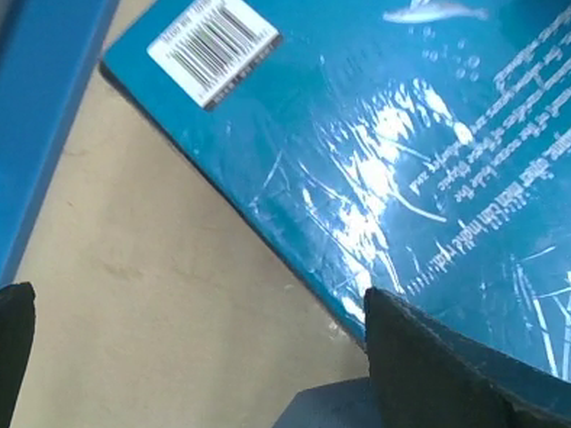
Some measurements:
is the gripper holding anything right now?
No, the fingers are apart with nothing gripped between them.
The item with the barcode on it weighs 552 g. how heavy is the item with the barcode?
552 g
Where along the depth axis is the surface at (x=92, y=42), counting from the camera?
12.8 inches
What's the range from the camera to the surface at (x=81, y=102)?
12.9 inches
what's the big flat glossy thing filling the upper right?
It's a book, with its back cover showing.
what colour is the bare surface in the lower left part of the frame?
Beige / tan
